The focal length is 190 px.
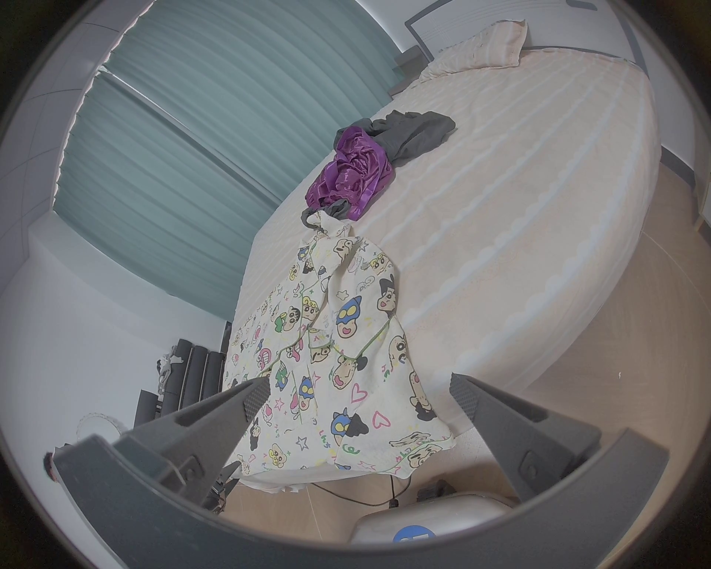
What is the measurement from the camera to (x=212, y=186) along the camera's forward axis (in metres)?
1.293

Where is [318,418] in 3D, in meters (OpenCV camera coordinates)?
(-0.050, 0.183, 0.227)

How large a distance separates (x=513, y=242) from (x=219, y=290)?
2.457 meters

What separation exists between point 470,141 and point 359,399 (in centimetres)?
49.4

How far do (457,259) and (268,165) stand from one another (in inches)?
66.52

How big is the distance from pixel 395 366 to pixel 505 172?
0.319 metres

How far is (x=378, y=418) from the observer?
18.5 centimetres

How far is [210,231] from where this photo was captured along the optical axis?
1523 millimetres

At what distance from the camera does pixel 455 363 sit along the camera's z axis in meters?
0.171

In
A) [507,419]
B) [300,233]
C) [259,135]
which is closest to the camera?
[507,419]

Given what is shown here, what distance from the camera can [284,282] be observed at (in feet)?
1.688

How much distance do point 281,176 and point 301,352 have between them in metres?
1.607

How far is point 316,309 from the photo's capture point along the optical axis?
343 millimetres

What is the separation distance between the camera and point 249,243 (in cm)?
173.9

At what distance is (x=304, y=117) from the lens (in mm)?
1198

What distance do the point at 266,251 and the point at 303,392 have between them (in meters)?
0.778

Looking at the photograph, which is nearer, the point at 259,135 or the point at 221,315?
the point at 259,135

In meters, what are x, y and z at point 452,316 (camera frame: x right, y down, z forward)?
(0.105, 0.034, 0.193)

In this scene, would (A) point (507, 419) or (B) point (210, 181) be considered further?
(B) point (210, 181)

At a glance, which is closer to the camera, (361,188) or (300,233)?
(361,188)

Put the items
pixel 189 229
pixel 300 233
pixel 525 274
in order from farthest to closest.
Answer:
pixel 189 229 > pixel 300 233 > pixel 525 274

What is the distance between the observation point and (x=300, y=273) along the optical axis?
453mm

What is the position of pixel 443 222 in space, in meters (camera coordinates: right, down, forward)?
(0.129, -0.091, 0.260)
